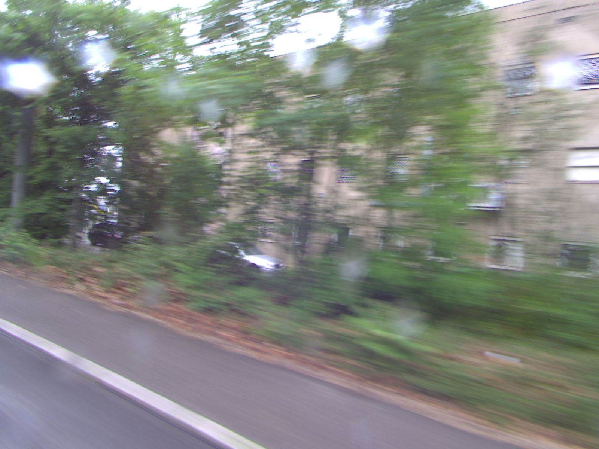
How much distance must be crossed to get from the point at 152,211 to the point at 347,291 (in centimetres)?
551

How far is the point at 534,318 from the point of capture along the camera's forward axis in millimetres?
4715

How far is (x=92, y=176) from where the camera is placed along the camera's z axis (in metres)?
8.01

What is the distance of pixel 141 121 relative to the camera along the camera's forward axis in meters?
8.39

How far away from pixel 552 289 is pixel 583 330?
38.2 inches

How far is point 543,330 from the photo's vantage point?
15.0 ft

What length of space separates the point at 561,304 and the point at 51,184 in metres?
10.9

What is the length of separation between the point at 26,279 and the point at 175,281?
122 inches

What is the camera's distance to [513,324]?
490 cm

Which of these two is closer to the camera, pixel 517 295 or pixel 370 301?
pixel 370 301

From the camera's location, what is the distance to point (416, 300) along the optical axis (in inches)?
202

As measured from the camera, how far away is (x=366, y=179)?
244 inches

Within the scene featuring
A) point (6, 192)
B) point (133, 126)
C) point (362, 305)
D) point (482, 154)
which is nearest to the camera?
point (482, 154)

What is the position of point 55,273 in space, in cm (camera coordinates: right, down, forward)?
(-460, 89, 677)

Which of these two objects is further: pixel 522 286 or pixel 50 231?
pixel 50 231

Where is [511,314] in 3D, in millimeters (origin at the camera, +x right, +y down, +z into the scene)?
(2775, 1134, 4931)

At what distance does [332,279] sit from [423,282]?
132 cm

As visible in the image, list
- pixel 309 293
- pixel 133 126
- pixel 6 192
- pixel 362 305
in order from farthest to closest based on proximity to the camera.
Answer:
1. pixel 6 192
2. pixel 133 126
3. pixel 309 293
4. pixel 362 305

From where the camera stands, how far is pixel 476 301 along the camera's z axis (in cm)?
449

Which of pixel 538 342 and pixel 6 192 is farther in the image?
pixel 6 192

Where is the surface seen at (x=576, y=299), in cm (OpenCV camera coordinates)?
(331, 86, 455)

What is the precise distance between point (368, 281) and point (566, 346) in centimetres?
223

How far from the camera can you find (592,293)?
15.2 ft
